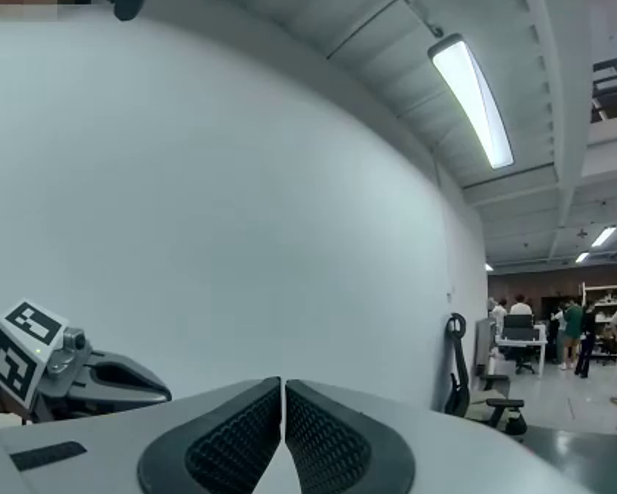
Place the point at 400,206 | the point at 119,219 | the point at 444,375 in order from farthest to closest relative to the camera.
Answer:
the point at 444,375
the point at 400,206
the point at 119,219

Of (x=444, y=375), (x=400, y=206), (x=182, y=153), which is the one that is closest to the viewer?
(x=182, y=153)

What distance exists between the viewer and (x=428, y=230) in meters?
1.521

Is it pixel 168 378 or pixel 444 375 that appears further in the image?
pixel 444 375

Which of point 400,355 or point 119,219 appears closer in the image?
point 119,219

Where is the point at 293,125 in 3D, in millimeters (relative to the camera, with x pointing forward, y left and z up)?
(857, 55, 495)

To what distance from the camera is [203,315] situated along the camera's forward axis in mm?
529

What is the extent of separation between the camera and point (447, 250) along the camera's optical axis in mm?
1746

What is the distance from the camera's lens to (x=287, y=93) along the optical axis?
87.4 cm

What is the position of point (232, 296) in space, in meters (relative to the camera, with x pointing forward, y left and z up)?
(0.591, 0.213, -0.138)

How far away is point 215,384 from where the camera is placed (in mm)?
507

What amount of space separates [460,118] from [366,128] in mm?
997

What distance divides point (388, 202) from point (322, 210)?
1.734 ft

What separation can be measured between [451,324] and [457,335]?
6.51 inches

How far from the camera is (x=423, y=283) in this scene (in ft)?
4.463

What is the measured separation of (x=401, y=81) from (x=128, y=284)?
5.970 ft

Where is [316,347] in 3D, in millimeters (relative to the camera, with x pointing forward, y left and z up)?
(747, -34, -359)

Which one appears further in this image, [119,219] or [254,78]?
[254,78]

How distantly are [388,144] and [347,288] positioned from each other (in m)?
1.011

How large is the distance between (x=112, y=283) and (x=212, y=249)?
10.69 inches

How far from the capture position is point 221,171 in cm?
63.1

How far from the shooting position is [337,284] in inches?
33.72

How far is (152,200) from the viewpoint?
493 mm
